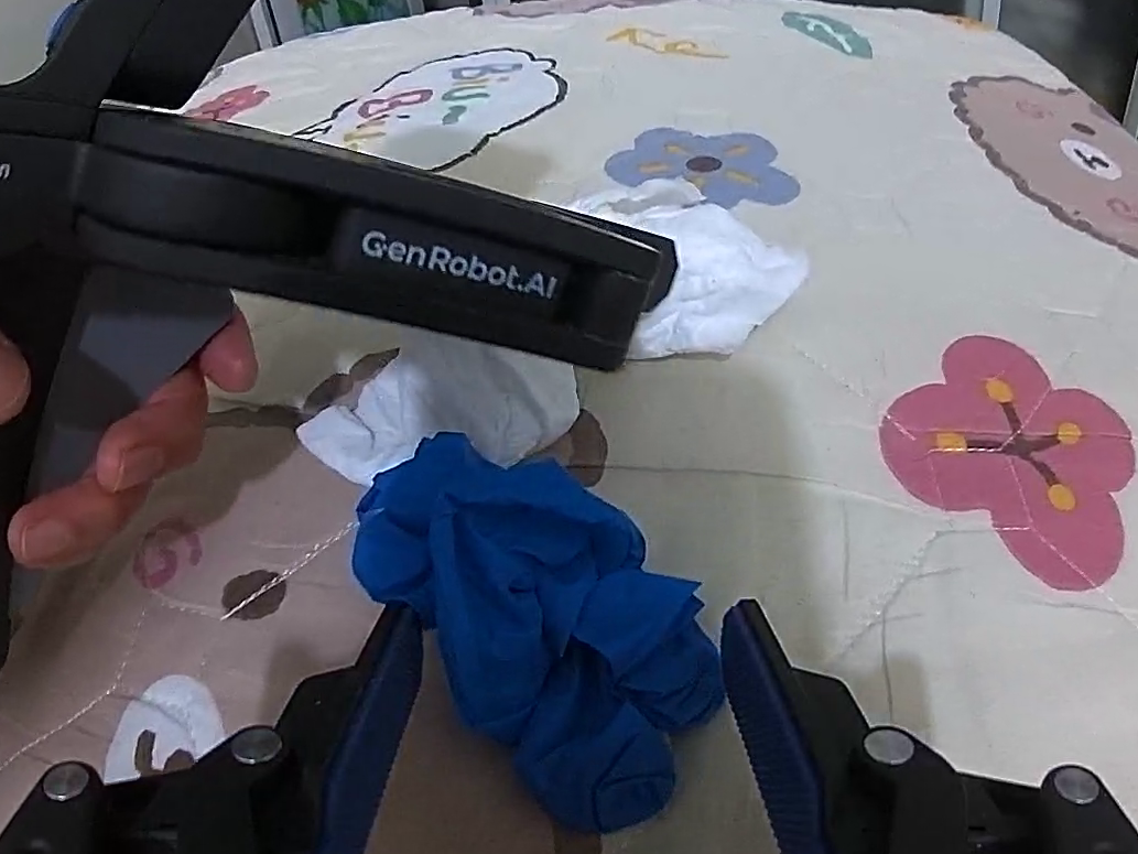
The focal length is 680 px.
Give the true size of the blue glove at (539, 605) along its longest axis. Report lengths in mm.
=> I make the blue glove at (539, 605) about 74 millimetres.
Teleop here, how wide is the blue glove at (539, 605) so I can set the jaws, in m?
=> I'd estimate 0.047 metres.
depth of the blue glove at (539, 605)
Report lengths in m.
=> Estimated at 0.119 metres.
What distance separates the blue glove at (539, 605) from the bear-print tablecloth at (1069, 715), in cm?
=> Straight line: 11.8 centimetres.
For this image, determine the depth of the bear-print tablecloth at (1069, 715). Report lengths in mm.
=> 109 millimetres.
